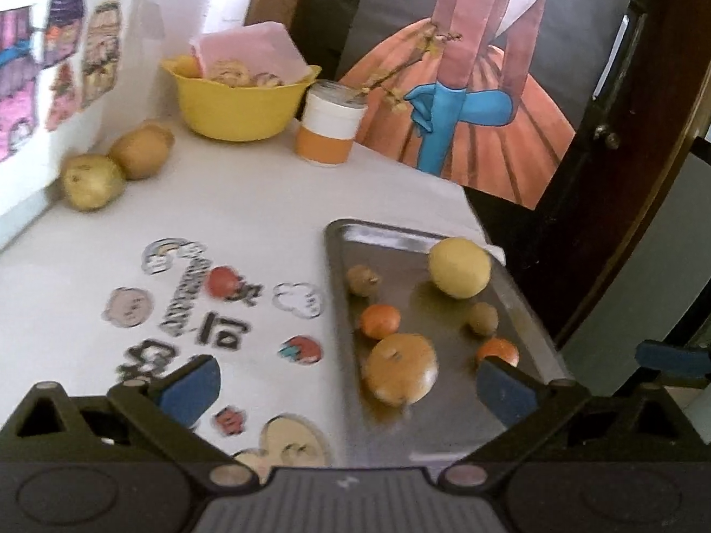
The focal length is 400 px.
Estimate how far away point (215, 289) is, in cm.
28.2
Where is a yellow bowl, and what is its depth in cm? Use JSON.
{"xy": [242, 103], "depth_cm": 44.8}
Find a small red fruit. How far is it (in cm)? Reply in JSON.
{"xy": [222, 280], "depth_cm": 28.5}
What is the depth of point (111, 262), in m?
0.28
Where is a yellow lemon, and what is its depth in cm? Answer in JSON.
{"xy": [459, 268], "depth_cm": 35.2}
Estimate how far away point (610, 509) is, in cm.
4.1
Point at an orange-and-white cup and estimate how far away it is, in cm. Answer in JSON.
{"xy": [329, 124], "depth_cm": 50.7}
